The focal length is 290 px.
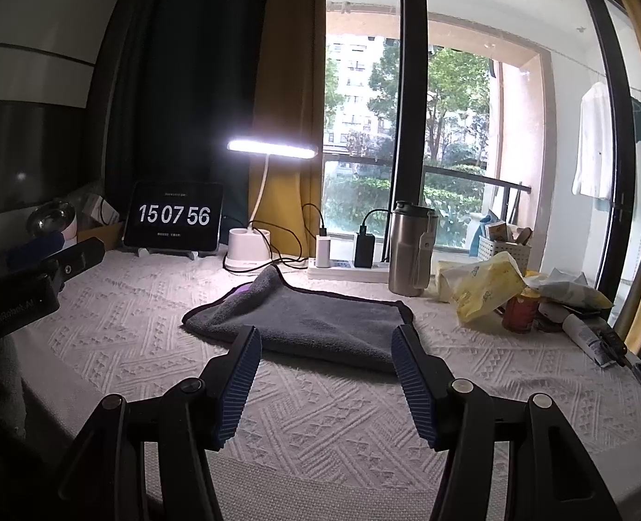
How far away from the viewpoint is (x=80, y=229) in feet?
1.54

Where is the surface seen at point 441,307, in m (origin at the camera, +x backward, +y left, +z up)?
(-0.464, -0.211, -0.082)

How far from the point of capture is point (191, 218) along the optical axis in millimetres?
632

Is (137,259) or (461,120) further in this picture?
(461,120)

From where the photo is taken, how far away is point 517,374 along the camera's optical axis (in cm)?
26.2

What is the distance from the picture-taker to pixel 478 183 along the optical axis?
227.9 cm

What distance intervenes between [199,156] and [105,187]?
0.31m

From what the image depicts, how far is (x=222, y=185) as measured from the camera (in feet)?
2.19

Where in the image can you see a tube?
[586,340]

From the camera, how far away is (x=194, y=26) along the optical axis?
0.52 meters

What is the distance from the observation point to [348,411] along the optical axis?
0.23 meters

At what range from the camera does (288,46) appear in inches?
19.48

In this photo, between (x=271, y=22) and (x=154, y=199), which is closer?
(x=271, y=22)

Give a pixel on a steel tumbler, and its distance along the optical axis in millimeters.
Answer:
(411, 251), 493 millimeters

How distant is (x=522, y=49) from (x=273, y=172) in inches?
100.06

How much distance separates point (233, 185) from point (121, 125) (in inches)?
16.00

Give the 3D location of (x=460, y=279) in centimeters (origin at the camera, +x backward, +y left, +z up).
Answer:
(-42.1, -22.5, -3.1)

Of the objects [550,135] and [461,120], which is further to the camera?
[461,120]

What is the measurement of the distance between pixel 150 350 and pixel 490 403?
33.0 cm
